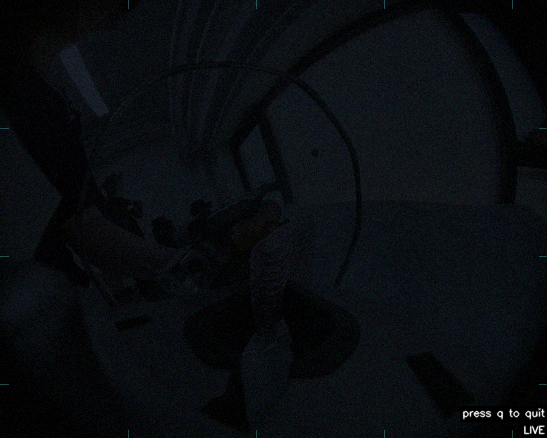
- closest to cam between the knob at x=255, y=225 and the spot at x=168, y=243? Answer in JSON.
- {"estimate": "knob at x=255, y=225"}
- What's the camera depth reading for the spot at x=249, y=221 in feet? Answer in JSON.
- {"estimate_ft": 0.5}
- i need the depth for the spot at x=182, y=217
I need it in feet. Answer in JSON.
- {"estimate_ft": 8.4}
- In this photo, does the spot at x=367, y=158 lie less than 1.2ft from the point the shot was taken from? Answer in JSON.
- {"estimate": false}
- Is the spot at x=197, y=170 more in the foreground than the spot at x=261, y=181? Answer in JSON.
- {"estimate": false}
